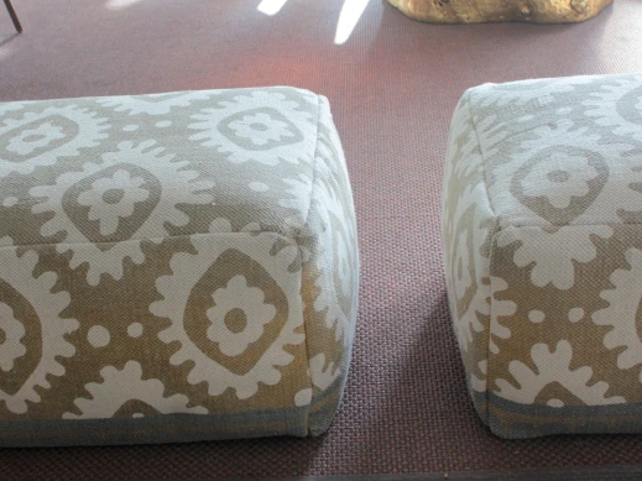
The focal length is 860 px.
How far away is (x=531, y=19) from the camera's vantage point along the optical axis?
2.68 metres

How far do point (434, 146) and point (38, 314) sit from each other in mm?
1168

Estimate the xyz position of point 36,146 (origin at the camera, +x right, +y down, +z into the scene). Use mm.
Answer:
(-409, -135, 1220)

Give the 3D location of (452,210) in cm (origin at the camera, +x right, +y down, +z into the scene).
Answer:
(19, -4, 127)

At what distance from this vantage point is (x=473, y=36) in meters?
2.62

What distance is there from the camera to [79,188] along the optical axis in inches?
43.4

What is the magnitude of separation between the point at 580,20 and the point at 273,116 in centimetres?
167

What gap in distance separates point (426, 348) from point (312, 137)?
373 millimetres

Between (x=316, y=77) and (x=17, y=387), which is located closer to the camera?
(x=17, y=387)

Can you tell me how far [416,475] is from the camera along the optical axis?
1.12 m

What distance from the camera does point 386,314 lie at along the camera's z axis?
1426 millimetres

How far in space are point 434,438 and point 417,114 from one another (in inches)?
45.6

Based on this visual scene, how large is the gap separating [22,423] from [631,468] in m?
0.81

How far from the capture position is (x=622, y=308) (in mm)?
1049

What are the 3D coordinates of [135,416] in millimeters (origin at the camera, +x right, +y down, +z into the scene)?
(-248, 235, 1132)

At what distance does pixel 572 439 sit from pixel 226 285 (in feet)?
1.68

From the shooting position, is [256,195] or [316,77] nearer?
[256,195]

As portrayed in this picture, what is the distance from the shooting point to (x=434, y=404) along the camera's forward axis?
124 centimetres

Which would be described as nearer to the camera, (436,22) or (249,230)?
(249,230)

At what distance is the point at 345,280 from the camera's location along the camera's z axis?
1.19 m

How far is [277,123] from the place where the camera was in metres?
1.29
